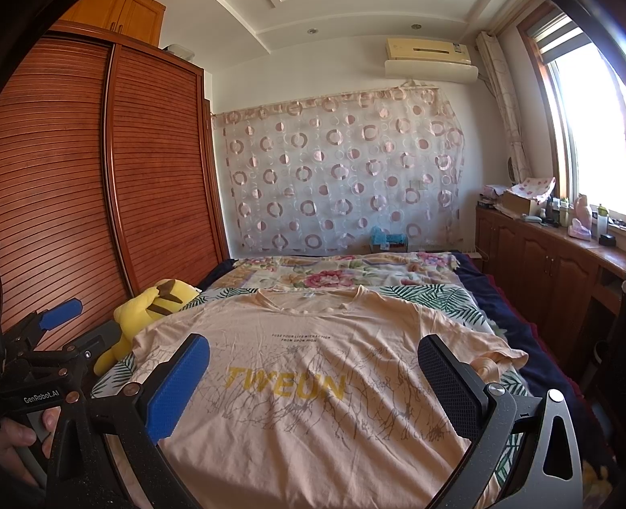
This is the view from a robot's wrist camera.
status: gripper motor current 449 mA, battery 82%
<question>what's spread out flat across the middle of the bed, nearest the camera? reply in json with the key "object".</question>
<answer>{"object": "t-shirt"}</answer>
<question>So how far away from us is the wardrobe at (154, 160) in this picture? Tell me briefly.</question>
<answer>Depth: 986 millimetres.</answer>
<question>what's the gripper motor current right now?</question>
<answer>449 mA</answer>
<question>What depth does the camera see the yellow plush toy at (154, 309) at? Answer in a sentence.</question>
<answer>The yellow plush toy at (154, 309) sits about 716 millimetres away.</answer>
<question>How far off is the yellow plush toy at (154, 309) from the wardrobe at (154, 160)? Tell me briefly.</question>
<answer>Close to 745 millimetres.</answer>
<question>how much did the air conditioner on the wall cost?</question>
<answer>i can't tell what it cost from a photo.</answer>
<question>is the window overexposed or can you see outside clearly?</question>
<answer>overexposed, mostly washed out white</answer>
